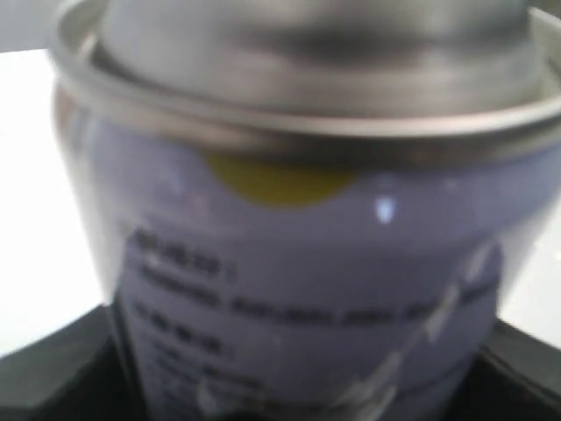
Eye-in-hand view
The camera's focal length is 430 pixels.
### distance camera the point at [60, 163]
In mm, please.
275

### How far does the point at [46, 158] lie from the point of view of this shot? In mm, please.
277

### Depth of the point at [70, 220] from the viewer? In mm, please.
236

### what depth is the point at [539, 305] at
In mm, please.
235

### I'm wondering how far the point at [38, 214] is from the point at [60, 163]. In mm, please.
49

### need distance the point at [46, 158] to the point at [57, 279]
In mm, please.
105

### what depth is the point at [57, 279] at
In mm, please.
205

